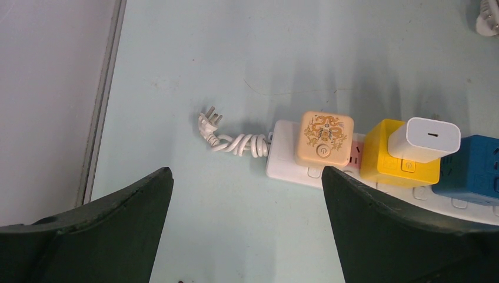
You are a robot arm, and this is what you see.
Operator: how far is the white power strip @ x=283, y=169 in front of gripper along the direction its pointing
Reply in plain English.
Robot: Something like 99 millimetres.
Operator: Q: lateral offset of the plug @ x=468, y=184 from the end effector's fingertips. Reply in plain English.
Robot: 210 millimetres to the right to line up with the plug @ x=468, y=184.
Operator: I need the approach-axis distance from the fingertips to the white charger @ x=425, y=140. Reply in plain English.
Robot: About 55 millimetres.
Operator: In the left-right direction, how far is the white charger @ x=425, y=140 from the fingers? Reply in plain English.
Robot: Maybe 150 millimetres to the right.
Operator: The plug @ x=468, y=184 is how far from the camera? Reply in plain English.
Robot: Roughly 239 millimetres.
Operator: Which way is the white power strip @ x=283, y=169 from the gripper, left or right? Reply in plain English.
Robot: The answer is right.
